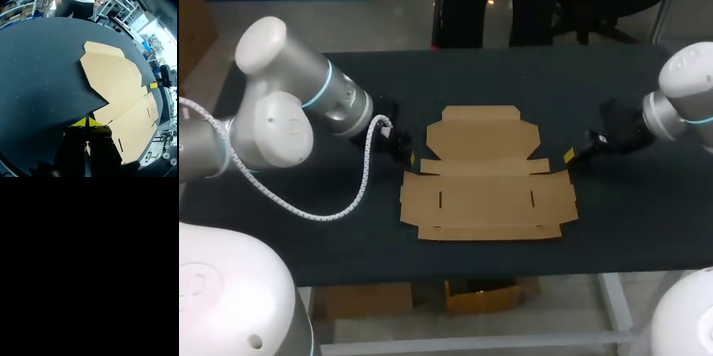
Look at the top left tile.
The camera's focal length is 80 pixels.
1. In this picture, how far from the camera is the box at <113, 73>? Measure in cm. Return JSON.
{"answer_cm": 20.3}
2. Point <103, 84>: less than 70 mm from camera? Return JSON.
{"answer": false}
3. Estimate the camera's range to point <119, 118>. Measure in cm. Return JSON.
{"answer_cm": 15.9}
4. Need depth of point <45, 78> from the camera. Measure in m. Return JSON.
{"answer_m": 0.123}
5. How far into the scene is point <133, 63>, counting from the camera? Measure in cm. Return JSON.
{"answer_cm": 29.0}
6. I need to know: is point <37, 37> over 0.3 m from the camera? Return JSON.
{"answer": false}
